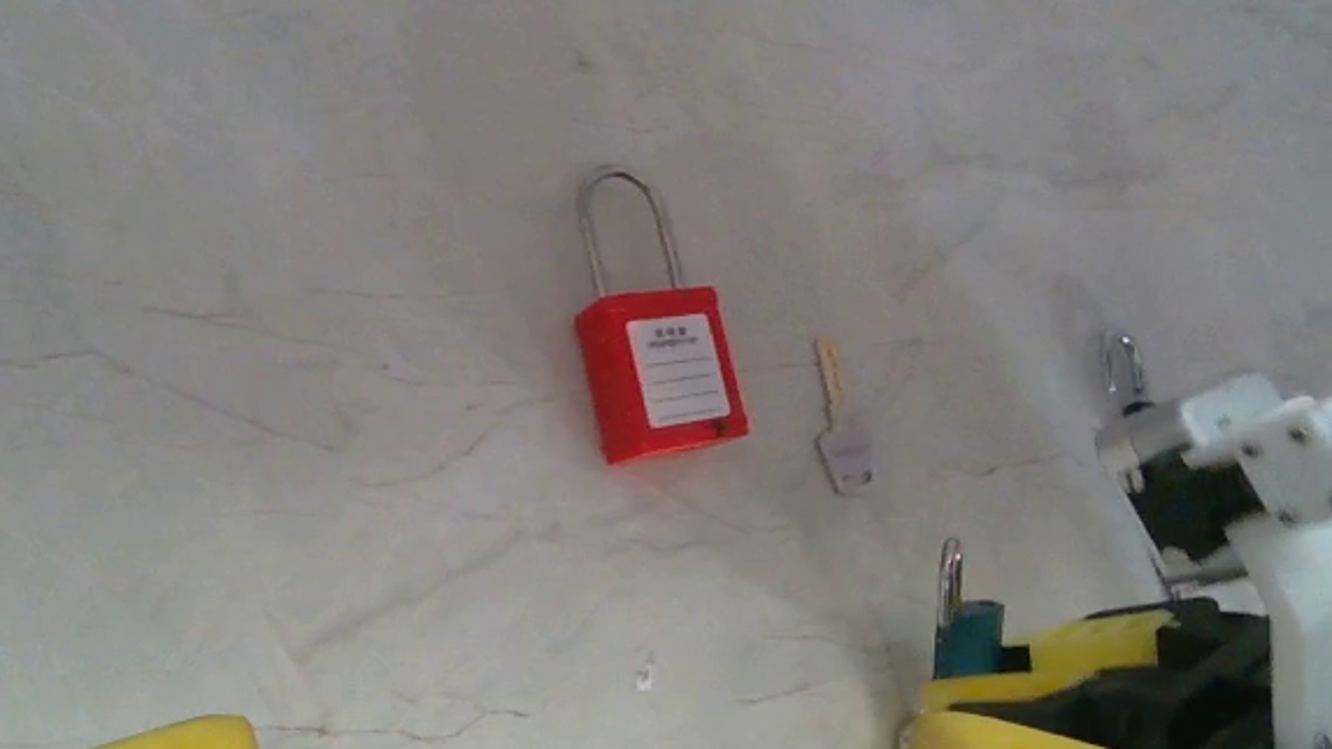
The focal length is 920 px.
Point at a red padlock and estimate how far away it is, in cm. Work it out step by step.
Pixel: (659, 373)
Opposite edges: (575, 324), (713, 294)
Apparent size = sqrt((713 - 575)^2 + (324 - 294)^2) = 141 px
Real size ≈ 4.1 cm
Distance = focal length * real size / apparent size = 920 * 4.1 / 141 = 26.8 cm
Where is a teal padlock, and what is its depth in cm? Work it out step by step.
Pixel: (970, 624)
Opposite edges: (938, 607), (1003, 611)
Apparent size = sqrt((1003 - 938)^2 + (611 - 607)^2) = 65 px
Real size ≈ 2.0 cm
Distance = focal length * real size / apparent size = 920 * 2.0 / 65 = 28.3 cm
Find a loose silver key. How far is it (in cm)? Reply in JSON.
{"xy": [840, 431], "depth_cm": 30.2}
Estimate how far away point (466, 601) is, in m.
0.237
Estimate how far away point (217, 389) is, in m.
0.220
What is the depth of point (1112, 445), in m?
0.204
